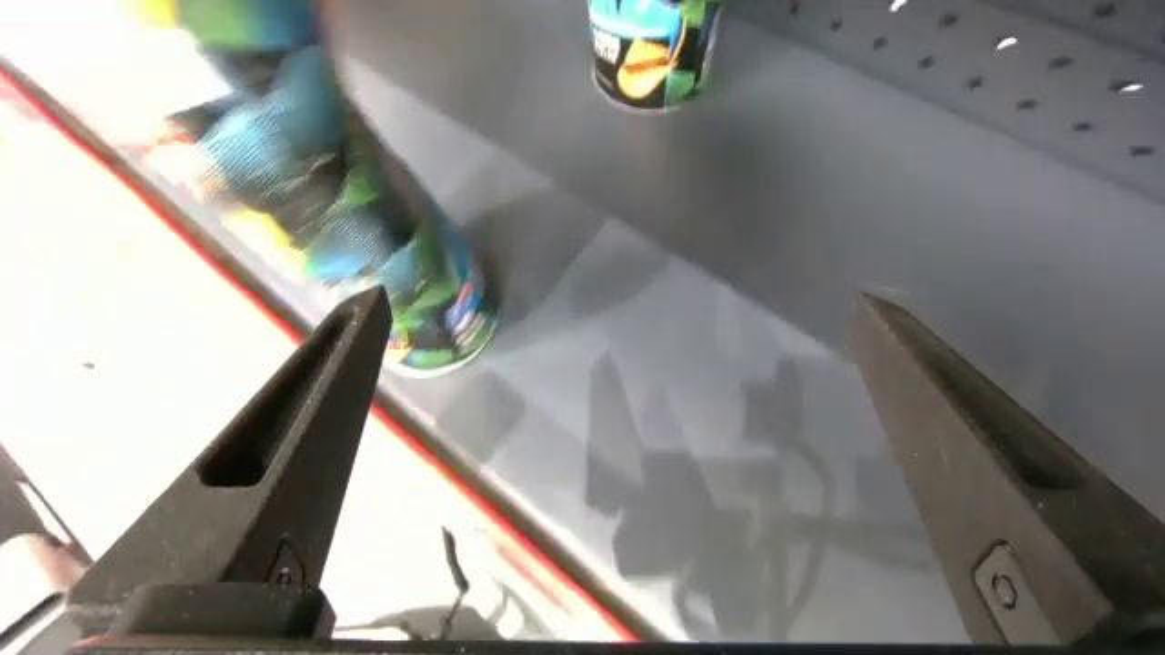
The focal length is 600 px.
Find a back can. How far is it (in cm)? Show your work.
Location: (650, 44)
Endpoints: (594, 55), (709, 55)
Size in pixels = 709 - 594 = 115 px
True size ≈ 6.1 cm
Depth = focal length · true size / size in pixels = 600 · 6.1 / 115 = 31.8 cm
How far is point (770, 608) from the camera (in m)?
0.23
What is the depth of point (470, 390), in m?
0.29
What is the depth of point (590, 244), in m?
0.31
